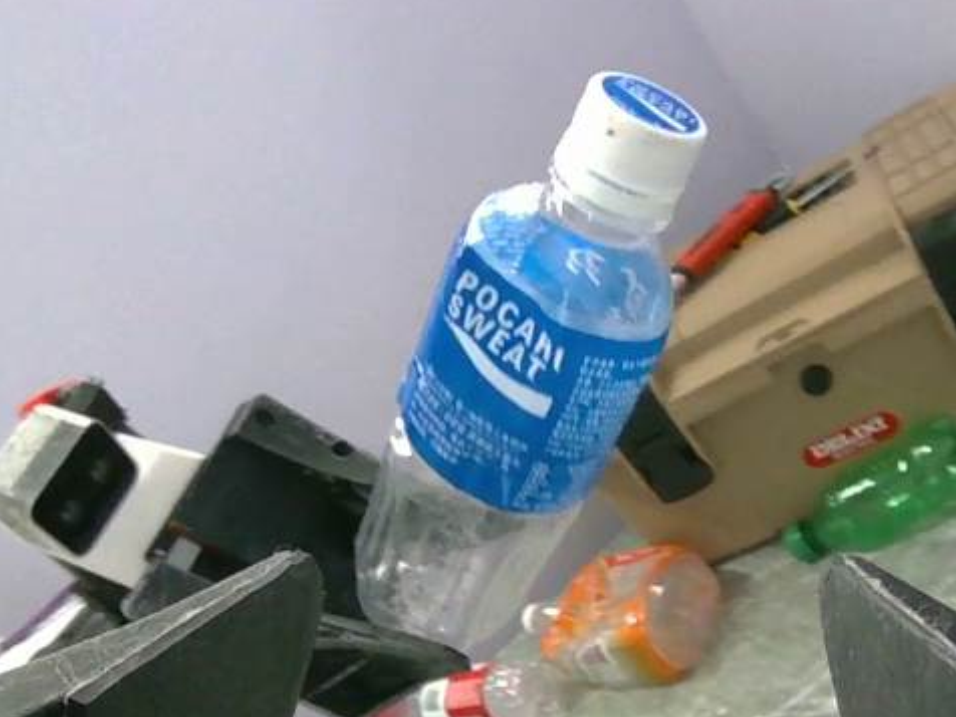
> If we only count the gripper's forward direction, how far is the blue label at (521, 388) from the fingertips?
7.6cm.
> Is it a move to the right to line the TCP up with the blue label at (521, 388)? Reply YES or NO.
NO.
